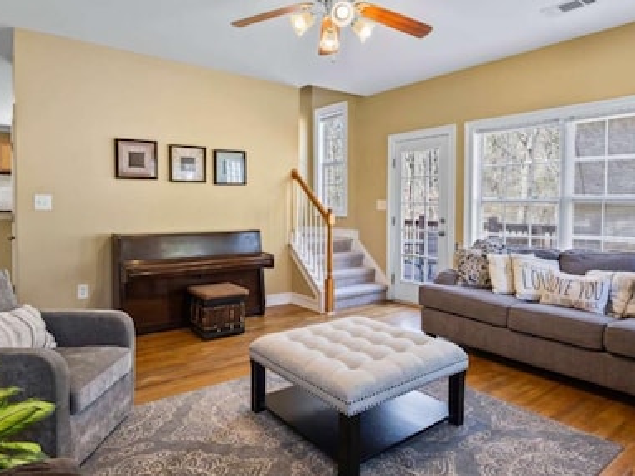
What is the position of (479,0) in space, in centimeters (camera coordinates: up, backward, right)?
(168, -309, 115)

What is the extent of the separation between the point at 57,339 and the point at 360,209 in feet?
14.0

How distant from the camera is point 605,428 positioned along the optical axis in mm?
2462

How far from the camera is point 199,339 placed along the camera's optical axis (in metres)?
4.03

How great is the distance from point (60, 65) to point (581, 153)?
4.62m

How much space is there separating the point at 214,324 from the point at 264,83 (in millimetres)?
2757

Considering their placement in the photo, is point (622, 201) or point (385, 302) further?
point (385, 302)

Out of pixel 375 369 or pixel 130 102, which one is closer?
pixel 375 369

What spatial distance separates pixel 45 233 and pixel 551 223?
4546 millimetres

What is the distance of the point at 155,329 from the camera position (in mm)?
4253

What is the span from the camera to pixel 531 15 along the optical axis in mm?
3321

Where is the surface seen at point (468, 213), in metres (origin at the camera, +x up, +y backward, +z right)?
(0.27, -4.72, 1.60)

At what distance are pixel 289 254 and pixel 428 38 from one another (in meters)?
2.80

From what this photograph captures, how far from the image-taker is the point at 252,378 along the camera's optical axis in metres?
2.56

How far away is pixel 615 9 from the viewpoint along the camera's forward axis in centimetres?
320

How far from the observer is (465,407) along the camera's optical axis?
267 centimetres

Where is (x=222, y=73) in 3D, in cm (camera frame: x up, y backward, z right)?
(177, -475, -101)

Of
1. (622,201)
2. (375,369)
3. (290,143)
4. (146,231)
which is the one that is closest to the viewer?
(375,369)

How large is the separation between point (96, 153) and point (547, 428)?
410 cm

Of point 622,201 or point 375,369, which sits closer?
point 375,369

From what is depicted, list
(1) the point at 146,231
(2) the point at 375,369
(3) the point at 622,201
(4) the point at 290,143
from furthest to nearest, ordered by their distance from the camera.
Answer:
(4) the point at 290,143 > (1) the point at 146,231 > (3) the point at 622,201 > (2) the point at 375,369

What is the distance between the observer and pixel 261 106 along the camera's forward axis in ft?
16.6

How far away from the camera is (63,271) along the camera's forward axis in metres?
4.04
